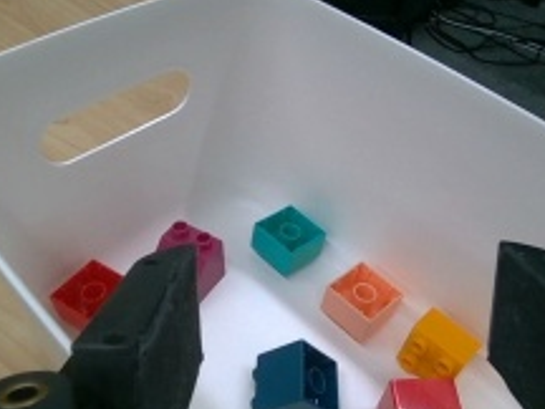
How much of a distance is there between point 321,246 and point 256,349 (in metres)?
0.07

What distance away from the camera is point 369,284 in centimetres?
30.1

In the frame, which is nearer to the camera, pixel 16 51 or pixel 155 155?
pixel 16 51

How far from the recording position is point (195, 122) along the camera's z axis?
1.013 feet

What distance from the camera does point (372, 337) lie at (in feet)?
0.99

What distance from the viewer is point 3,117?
0.23m

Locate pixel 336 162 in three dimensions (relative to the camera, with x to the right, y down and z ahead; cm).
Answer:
(3.6, -2.2, 30.2)

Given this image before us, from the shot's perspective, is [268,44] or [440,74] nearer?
[440,74]

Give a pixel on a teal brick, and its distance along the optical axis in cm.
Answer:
[291,238], 31.9 cm

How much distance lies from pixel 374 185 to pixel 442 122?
59 millimetres

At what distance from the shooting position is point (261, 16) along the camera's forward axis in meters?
0.28

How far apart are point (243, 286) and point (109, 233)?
0.08 m

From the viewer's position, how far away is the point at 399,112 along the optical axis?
10.14 inches

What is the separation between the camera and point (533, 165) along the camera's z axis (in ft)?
0.72

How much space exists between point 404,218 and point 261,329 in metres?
0.10

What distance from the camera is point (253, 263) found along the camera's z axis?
33.1 cm

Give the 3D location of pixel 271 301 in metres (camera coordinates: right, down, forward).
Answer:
(0.000, 0.056, 0.315)

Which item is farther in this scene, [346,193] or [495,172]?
[346,193]
